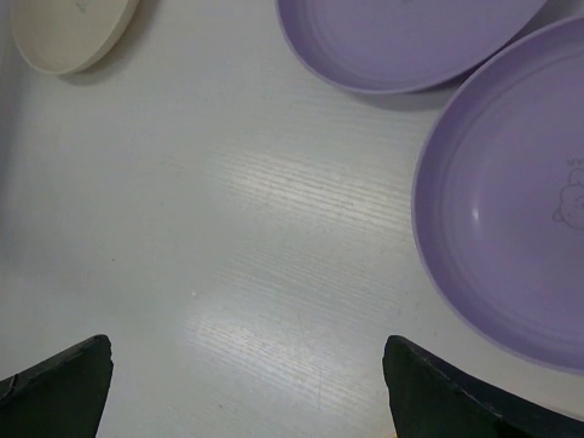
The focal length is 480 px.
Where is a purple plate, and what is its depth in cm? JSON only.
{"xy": [525, 208], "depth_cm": 29.0}
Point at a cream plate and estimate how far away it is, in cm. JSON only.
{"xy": [63, 34], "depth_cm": 51.0}
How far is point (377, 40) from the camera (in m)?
0.334
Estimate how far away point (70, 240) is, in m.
0.506
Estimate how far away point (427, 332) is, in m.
0.320
